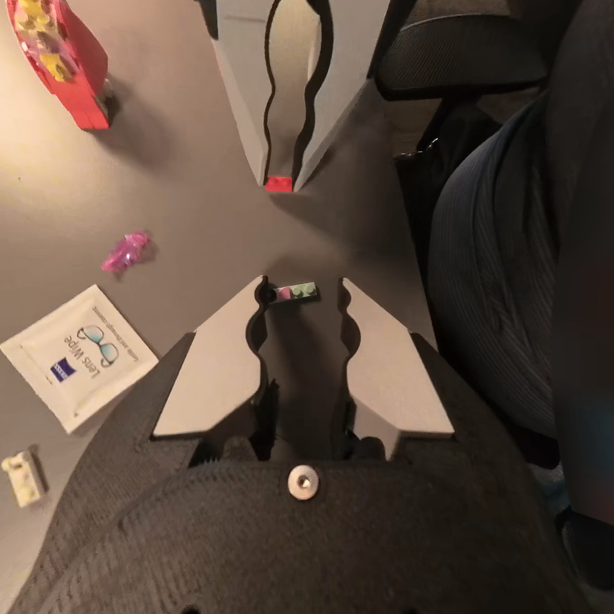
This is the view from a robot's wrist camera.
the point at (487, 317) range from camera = 219 mm
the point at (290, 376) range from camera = 149 mm
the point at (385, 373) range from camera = 79 mm
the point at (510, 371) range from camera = 217 mm
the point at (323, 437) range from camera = 147 mm
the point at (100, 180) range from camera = 146 mm
